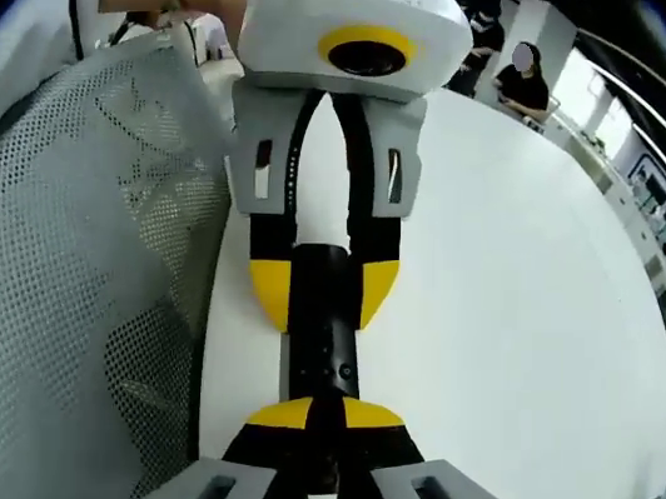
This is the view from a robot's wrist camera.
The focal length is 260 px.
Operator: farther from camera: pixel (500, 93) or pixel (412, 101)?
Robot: pixel (500, 93)
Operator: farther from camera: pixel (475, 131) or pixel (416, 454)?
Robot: pixel (475, 131)
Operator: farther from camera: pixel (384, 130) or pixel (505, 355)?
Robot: pixel (505, 355)
